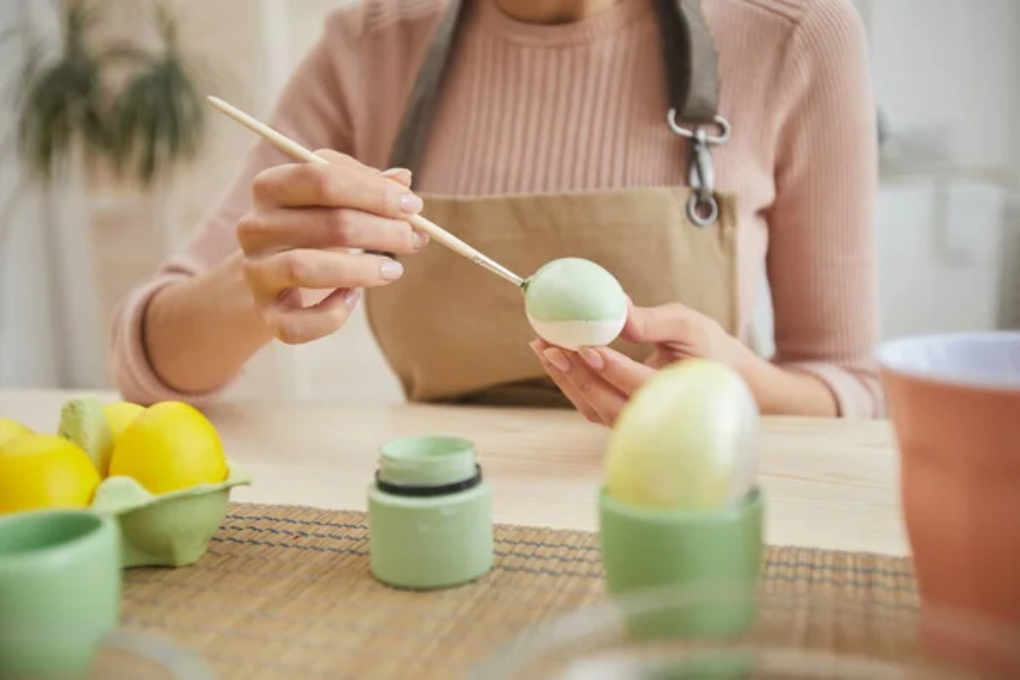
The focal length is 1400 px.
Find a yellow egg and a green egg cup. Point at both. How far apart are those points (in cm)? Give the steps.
Yellow egg: pixel (685, 439), depth ≈ 43.4 cm
Green egg cup: pixel (685, 563), depth ≈ 43.4 cm
Offset across the image ≈ 3.8 cm
Depth offset = 43.4 − 43.4 = 0.0 cm
Distance = √(offset across the image² + depth offset²) = √(3.8² + 0.0²) = 3.8 cm
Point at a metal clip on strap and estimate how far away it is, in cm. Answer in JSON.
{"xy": [702, 169], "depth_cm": 87.8}
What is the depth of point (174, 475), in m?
0.53
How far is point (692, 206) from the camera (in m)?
0.88
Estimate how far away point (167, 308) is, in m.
0.87
